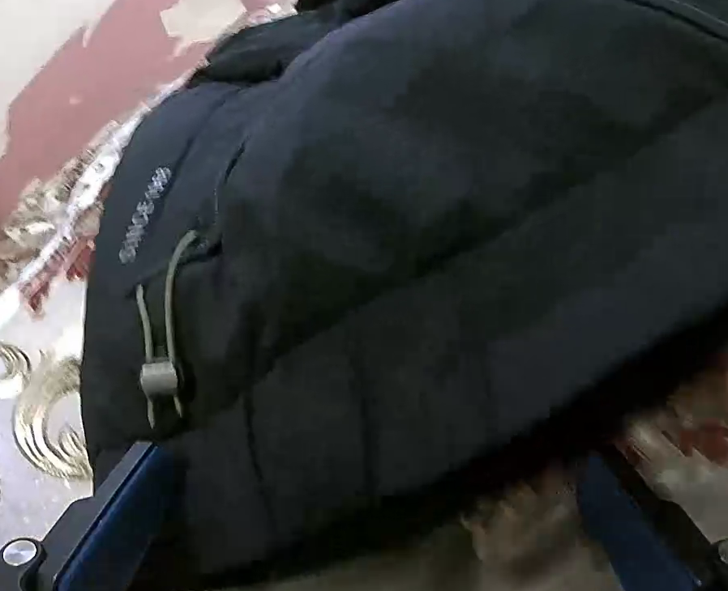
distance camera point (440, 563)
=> Roughly 11.2 centimeters.
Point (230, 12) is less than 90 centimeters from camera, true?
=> Nope
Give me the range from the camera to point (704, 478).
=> That's 9.0 centimeters.
